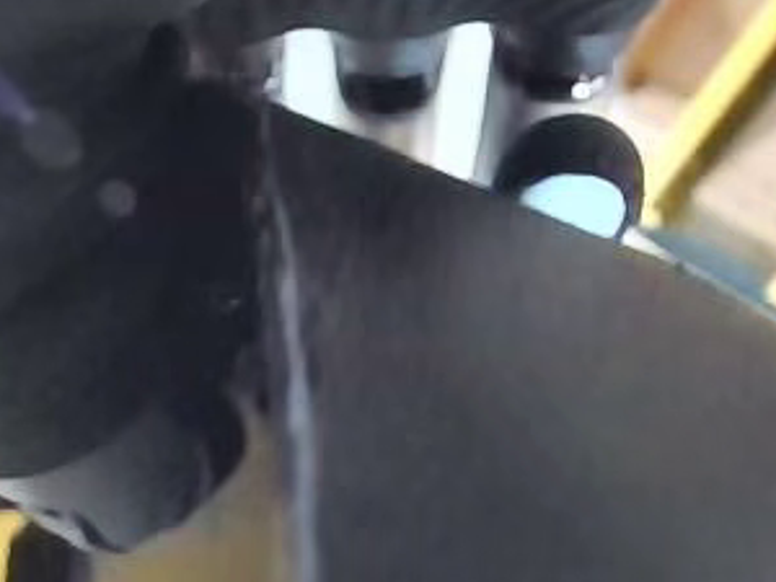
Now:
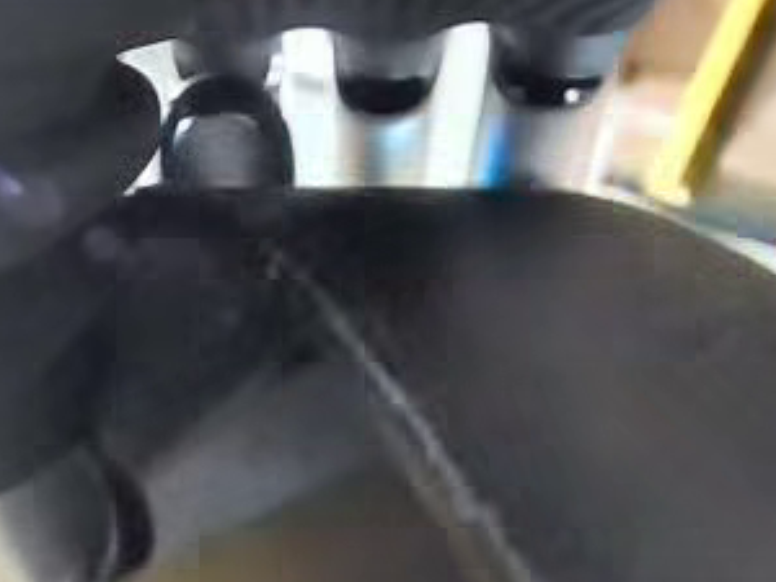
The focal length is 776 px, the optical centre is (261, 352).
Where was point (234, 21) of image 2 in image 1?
on the gripper
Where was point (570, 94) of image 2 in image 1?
on the gripper
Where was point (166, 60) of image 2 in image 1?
out of view
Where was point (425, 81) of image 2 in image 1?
on the gripper
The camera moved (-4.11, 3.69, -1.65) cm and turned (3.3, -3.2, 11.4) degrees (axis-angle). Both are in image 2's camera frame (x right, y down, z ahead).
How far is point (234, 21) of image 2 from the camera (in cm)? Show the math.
In image 1: it moves with the camera, so can't triangulate
Estimated depth ≈ 9.4 cm
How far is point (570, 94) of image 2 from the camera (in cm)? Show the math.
In image 1: it moves with the camera, so can't triangulate
Estimated depth ≈ 11.9 cm
